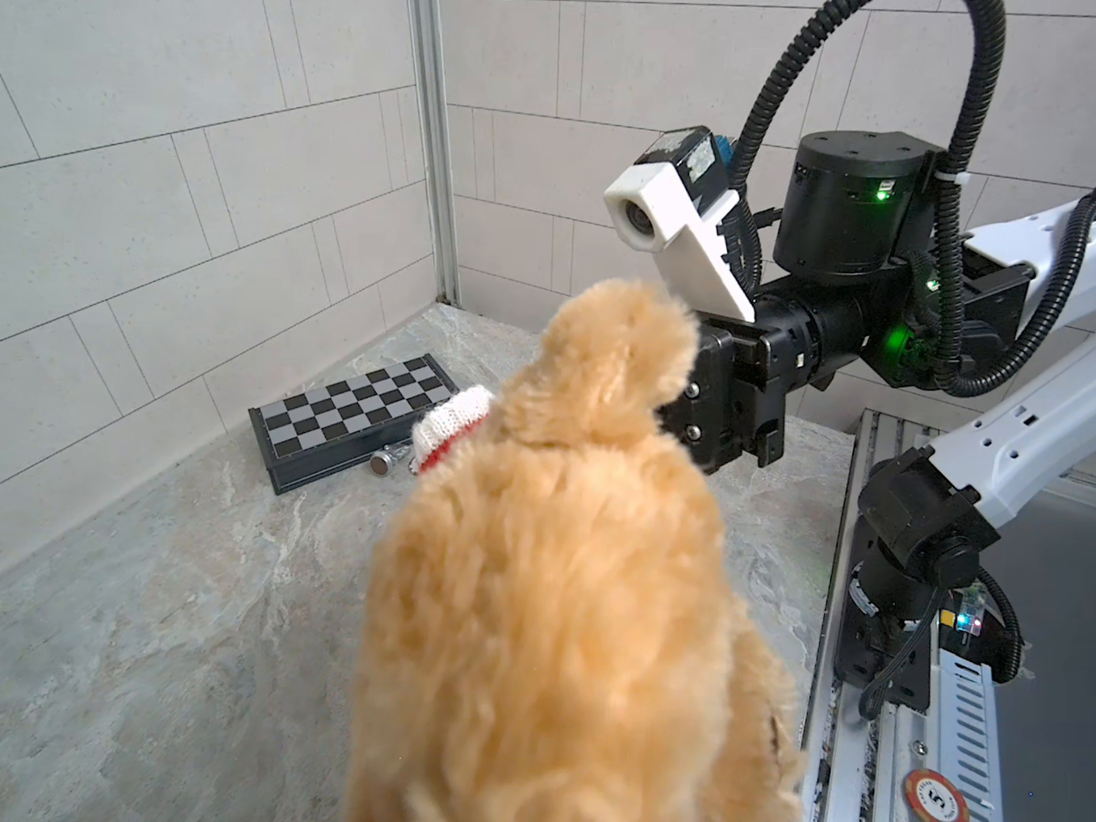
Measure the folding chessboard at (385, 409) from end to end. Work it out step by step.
Physical span ~ 24.2 cm
Edges: (263, 452), (455, 386)
Span in pixels = sqrt((455 - 263)**2 + (452 - 386)**2) = 203 px
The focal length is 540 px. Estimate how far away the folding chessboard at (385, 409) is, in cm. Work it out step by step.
Distance = focal length * physical span / span in pixels = 540 * 24.2 / 203 = 64.4 cm
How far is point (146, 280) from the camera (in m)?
0.607
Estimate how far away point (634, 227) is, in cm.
25.9
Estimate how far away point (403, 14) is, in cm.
78.6
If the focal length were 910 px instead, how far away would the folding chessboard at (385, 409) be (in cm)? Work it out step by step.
Distance = focal length * physical span / span in pixels = 910 * 24.2 / 203 = 108.5 cm
